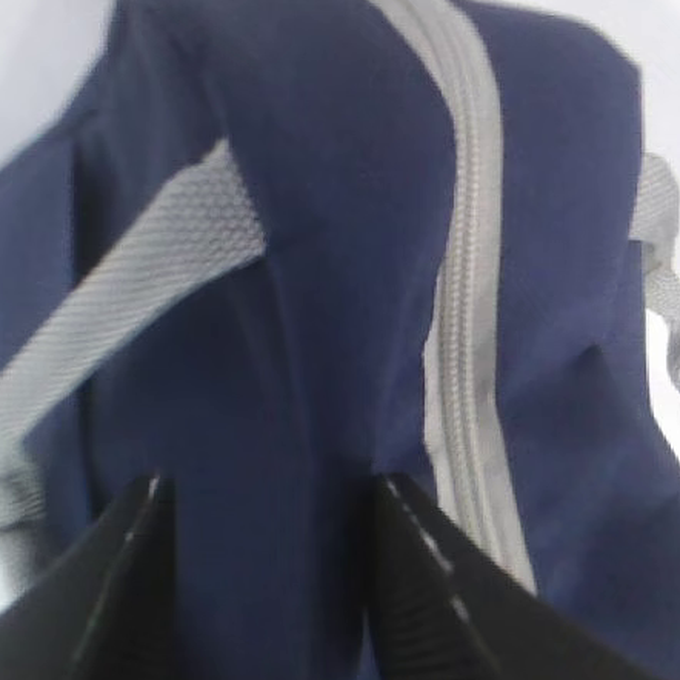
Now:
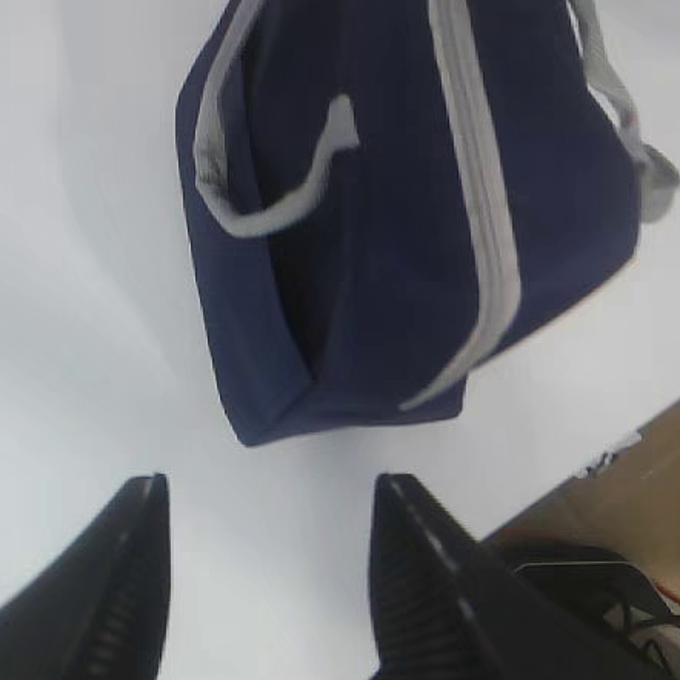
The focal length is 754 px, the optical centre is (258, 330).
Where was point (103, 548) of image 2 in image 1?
on the gripper
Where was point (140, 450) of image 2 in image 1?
out of view
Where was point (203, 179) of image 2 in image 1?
[5, 551]
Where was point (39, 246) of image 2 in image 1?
out of view
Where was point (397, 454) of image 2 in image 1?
out of view
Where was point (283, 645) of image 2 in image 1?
out of view
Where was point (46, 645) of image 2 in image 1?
on the gripper
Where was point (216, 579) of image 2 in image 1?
out of view
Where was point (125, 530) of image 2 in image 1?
on the gripper
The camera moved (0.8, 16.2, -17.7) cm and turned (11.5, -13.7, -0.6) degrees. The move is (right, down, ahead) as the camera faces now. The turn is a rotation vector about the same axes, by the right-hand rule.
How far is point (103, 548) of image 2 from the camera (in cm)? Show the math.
In image 1: it moves with the camera, so can't triangulate
Depth: about 9.2 cm
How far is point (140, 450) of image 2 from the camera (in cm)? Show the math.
In image 1: out of view, so can't triangulate
Depth: about 44.1 cm
